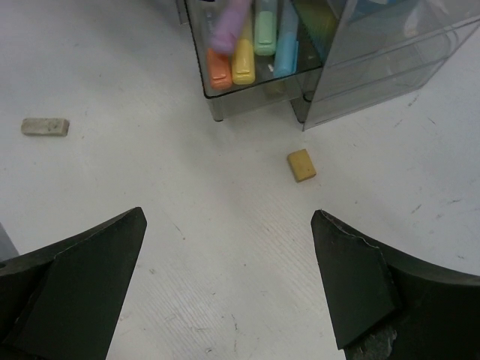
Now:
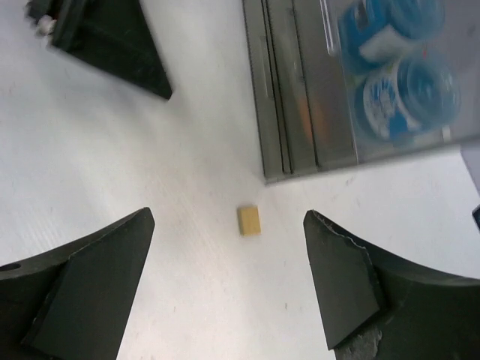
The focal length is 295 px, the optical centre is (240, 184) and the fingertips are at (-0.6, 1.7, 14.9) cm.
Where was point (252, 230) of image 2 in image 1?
[306, 173]
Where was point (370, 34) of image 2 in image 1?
out of view
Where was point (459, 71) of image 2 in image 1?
out of view
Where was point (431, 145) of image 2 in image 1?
out of view
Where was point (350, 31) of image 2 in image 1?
out of view
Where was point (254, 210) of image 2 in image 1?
[303, 153]
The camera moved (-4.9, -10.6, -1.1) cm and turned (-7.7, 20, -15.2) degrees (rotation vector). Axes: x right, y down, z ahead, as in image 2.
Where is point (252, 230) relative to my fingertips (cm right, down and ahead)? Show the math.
Match in image 1: (306, 173)
Lens distortion: small
With the camera's turn undone = (306, 173) rotated by (7.7, -20, 15.2) degrees = (209, 138)
Disparity in y = 138 - 230 = -92 px
Pixels from centre = 138 - 184 = -46 px
Depth = (focal length * move down - pixels from centre * move ahead) / disparity = (295 * (-10.6) - (-46) * (-1.1)) / (-92) = (-3127 - 50.6) / (-92) = -3177.6 / (-92) = 34.5 cm
Right of the camera = (x - centre x) * depth / focal length = (252 - 240) * 34.5 / 295 = 1.4 cm
Down from the camera = (y - centre y) * depth / focal length = (230 - 184) * 34.5 / 295 = 5.4 cm
From the fingertips = (right, down, depth) - fingertips = (1.4, 5.4, 34.5) - (-0.6, 1.7, 14.9) = (2.0, 3.7, 19.6) cm
Would the fingertips close on that exact spot? no
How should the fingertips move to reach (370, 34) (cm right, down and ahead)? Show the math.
Match in image 1: out of view, so can't triangulate
Depth ≈ 23.0 cm
Right of the camera ≈ 10.3 cm
Down from the camera ≈ -11.8 cm
From the fingertips = (right, down, depth) - fingertips = (10.3, -11.8, 23.0) - (-0.6, 1.7, 14.9) = (10.9, -13.5, 8.1) cm
Would the fingertips close on that exact spot? no
